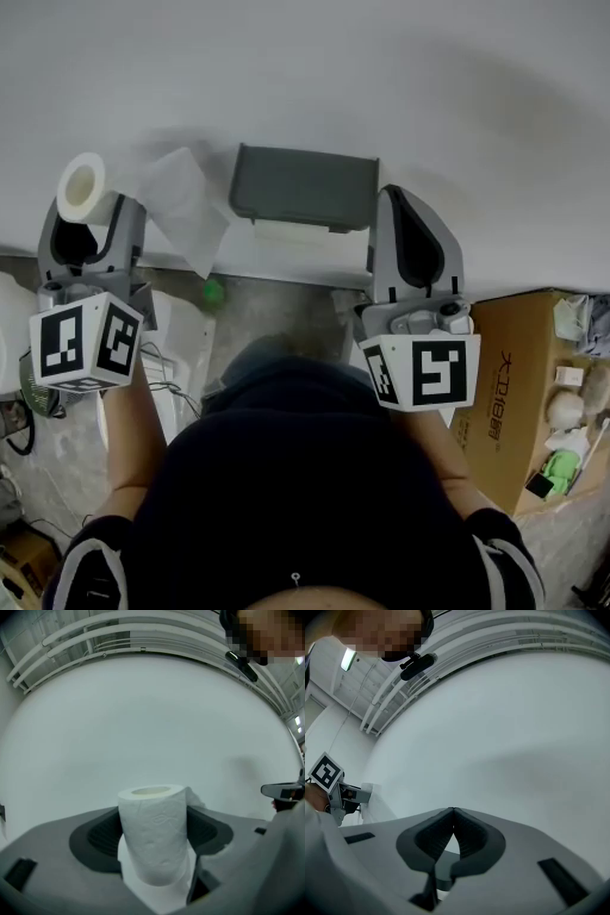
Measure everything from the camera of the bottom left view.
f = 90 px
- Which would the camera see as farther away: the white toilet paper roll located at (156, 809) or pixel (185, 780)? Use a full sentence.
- Between the white toilet paper roll located at (156, 809) and pixel (185, 780), the object deeper in the scene is pixel (185, 780).
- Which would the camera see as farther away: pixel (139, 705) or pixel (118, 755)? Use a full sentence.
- Between pixel (139, 705) and pixel (118, 755), the object deeper in the scene is pixel (139, 705).
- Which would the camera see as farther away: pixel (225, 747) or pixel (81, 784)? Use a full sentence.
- Between pixel (225, 747) and pixel (81, 784), the object deeper in the scene is pixel (225, 747).
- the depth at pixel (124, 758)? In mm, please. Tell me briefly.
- The z-distance from the camera to pixel (124, 758) is 231 mm.
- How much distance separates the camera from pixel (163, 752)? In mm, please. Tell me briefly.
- In camera coordinates, pixel (163, 752) has a depth of 243 mm.
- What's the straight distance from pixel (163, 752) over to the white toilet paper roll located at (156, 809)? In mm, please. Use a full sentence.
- distance from pixel (163, 752) to the white toilet paper roll located at (156, 809) is roughly 197 mm
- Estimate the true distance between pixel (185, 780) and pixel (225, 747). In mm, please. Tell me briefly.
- Straight-line distance, pixel (185, 780) to pixel (225, 747): 210 mm.
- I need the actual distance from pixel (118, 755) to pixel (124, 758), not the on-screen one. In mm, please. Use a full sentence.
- A string stretched from pixel (118, 755) to pixel (124, 758) would measure 21 mm.
